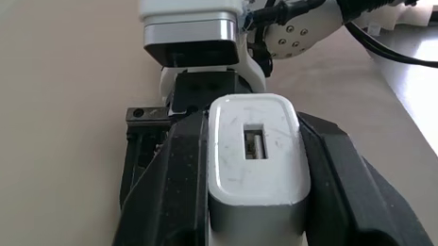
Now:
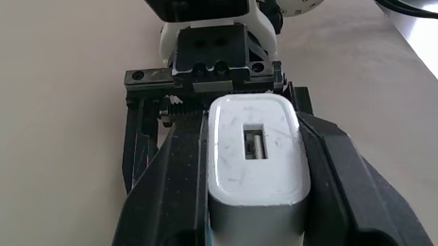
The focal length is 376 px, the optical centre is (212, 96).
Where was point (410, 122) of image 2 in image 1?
[387, 163]
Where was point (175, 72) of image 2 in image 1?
[171, 112]
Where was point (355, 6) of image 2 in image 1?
[344, 49]
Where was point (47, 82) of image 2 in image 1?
[53, 110]
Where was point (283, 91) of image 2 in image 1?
hidden
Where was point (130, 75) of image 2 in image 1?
[131, 113]
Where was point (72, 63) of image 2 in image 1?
[76, 93]
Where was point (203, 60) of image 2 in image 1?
[196, 103]
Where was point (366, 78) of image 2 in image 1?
[350, 120]
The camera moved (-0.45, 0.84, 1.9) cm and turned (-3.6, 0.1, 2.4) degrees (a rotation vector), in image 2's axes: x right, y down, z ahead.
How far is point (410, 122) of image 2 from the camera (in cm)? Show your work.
In image 1: (387, 163)
Lens distortion: small
Without the rotation = (387, 163) rotated by (3.6, -0.1, -2.4) degrees = (387, 132)
Shift in x = 387 − 410 = -23 px
Pixels from centre = 387 − 212 = 175 px
Depth = (focal length × move right − pixels from centre × move ahead) ÷ shift = (376 × (-0.45) − 175 × 1.9) ÷ (-23) = (-169.2 − 332.5) ÷ (-23) = -501.7 ÷ (-23) = 21.8 cm
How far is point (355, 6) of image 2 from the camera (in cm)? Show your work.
In image 1: (344, 49)
Lens distortion: small
Without the rotation = (344, 49) rotated by (3.6, -0.1, -2.4) degrees = (342, 19)
Shift in x = 342 − 355 = -13 px
Pixels from centre = 342 − 212 = 130 px
Depth = (focal length × move right − pixels from centre × move ahead) ÷ shift = (376 × (-0.45) − 130 × 1.9) ÷ (-13) = (-169.2 − 247) ÷ (-13) = -416.2 ÷ (-13) = 32.0 cm
